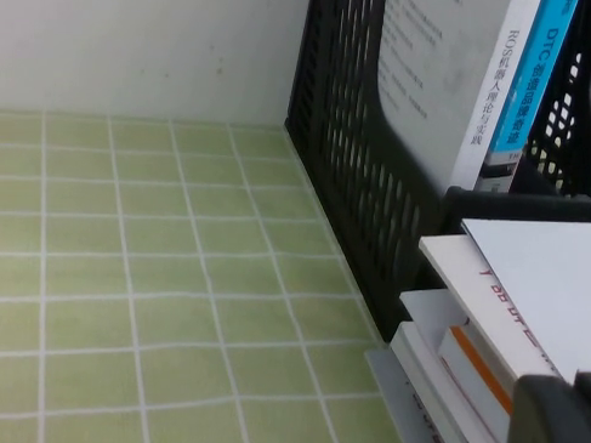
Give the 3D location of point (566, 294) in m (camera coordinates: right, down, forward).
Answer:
(0.127, 0.034, 0.348)

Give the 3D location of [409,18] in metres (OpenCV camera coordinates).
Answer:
(0.065, -0.116, 0.429)

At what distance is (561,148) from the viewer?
0.584 metres

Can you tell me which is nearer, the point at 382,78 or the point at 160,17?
the point at 382,78

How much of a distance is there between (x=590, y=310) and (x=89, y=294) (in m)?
0.273

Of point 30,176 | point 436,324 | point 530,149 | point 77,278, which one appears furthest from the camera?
point 530,149

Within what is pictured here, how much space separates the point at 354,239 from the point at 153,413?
0.195 m

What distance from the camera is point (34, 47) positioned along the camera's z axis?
0.557 m

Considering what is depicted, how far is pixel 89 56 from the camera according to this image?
1.876 ft

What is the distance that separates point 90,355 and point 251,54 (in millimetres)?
304

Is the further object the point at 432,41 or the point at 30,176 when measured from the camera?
the point at 30,176

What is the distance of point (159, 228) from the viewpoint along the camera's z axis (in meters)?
0.500

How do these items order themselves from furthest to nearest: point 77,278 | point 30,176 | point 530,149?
1. point 530,149
2. point 30,176
3. point 77,278

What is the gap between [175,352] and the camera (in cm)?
41.2

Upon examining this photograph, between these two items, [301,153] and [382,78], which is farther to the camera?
[301,153]

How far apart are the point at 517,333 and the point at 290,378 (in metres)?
0.142

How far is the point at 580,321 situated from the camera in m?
0.335

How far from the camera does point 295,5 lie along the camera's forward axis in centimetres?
58.8

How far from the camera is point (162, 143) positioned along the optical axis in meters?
0.588

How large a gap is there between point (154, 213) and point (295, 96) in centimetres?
18.0

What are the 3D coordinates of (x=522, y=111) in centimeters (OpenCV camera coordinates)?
(11.8, -5.7, 38.8)

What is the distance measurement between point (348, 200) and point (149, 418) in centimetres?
21.8

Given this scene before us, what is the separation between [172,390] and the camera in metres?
0.390
